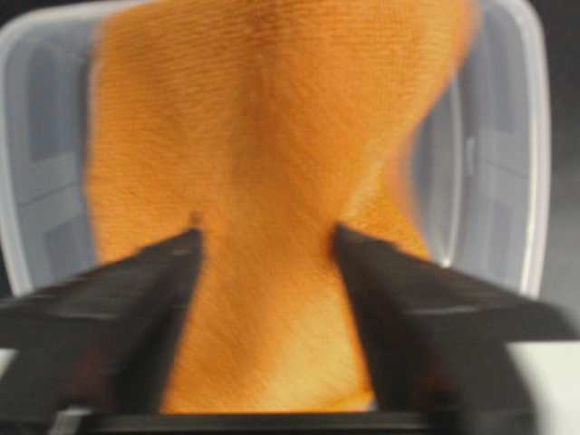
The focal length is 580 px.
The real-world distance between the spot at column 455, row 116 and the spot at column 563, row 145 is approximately 0.05 m.
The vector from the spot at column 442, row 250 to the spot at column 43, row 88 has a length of 0.19 m.
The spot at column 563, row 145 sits 0.26 m from the camera.
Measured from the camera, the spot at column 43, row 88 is 0.25 m away.
